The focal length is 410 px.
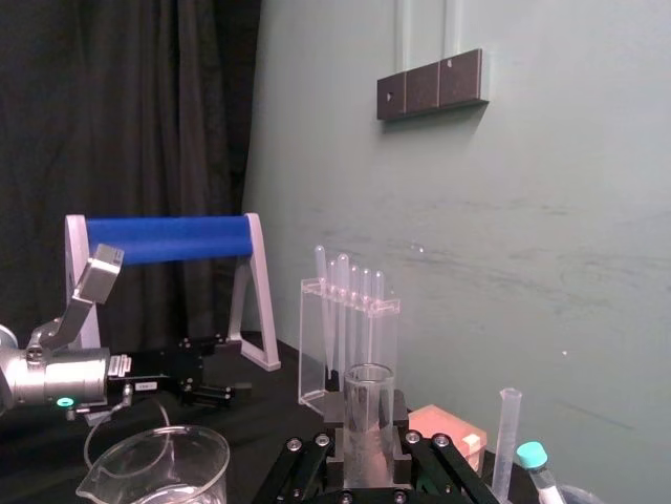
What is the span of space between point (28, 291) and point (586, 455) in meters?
1.317

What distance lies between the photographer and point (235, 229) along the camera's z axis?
721mm

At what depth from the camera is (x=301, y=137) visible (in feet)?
4.048

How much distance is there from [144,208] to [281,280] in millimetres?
485

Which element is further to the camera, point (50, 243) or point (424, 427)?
point (50, 243)

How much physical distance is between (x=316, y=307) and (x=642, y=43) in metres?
0.586

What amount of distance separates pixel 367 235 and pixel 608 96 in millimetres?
578

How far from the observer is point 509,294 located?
75.3cm

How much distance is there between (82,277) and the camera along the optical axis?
0.370 m

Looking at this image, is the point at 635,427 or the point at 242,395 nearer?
the point at 242,395

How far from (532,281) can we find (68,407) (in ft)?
2.279

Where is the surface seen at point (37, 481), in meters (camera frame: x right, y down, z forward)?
(-0.325, 0.239, 0.441)

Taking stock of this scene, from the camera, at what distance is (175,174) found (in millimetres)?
1041

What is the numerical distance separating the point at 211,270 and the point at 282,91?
0.637m

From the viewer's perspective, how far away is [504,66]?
72.4 cm

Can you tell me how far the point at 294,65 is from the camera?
4.038ft

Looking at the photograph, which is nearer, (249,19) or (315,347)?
(315,347)

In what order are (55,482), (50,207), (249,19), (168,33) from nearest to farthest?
(55,482) → (168,33) → (50,207) → (249,19)

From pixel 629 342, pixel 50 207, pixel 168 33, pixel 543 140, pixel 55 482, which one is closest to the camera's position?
pixel 55 482

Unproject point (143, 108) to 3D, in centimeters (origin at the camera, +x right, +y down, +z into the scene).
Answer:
(-52.3, -39.9, 109.0)

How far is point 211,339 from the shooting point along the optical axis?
1.706ft

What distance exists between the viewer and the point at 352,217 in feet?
3.551

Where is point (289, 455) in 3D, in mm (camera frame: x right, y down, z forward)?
(-17, 67, 139)
